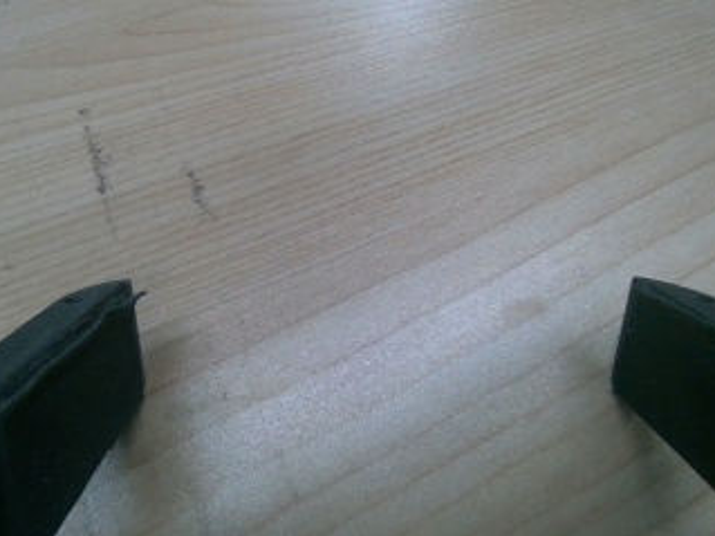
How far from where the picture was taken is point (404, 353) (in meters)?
0.101

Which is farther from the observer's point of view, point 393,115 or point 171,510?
point 393,115

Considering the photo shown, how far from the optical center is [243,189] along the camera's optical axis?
117 millimetres

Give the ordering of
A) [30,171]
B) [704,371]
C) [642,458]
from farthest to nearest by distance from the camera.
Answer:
1. [30,171]
2. [642,458]
3. [704,371]

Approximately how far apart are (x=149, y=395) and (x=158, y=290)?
0.90 inches

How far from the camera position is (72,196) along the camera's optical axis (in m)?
0.113

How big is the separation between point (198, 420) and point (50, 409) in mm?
36

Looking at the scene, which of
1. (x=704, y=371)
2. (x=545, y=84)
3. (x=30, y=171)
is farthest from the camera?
(x=545, y=84)

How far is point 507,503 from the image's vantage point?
0.090 meters

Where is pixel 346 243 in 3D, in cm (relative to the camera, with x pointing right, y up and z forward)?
(-0.3, 0.6, 11.2)

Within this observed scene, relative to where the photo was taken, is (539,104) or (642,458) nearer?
(642,458)

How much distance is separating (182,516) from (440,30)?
0.461 ft

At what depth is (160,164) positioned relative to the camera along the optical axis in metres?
0.119

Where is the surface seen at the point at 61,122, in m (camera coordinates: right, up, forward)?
(-0.078, 0.038, 0.123)

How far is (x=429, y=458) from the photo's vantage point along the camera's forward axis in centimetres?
9.2

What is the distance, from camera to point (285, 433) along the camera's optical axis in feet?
0.304

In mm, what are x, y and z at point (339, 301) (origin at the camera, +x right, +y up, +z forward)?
(-4, -7, 106)

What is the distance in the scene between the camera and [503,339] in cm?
10.4

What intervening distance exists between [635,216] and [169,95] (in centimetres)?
12.2

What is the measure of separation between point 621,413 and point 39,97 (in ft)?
0.524

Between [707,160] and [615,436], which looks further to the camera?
[707,160]

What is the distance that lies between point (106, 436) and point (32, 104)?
0.328 ft

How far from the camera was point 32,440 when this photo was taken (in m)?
0.056
